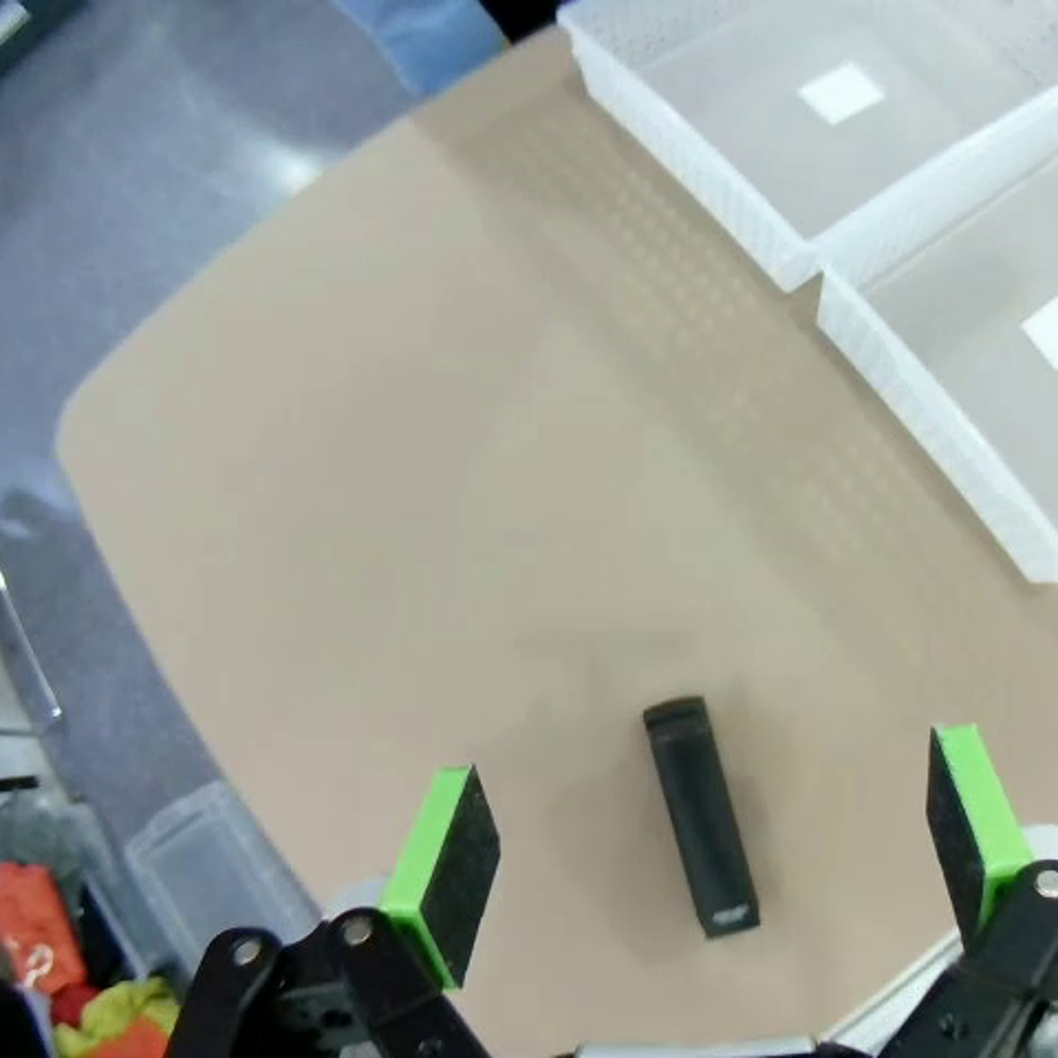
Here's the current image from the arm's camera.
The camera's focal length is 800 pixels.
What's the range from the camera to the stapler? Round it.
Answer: 0.36m
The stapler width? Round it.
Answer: 0.03m
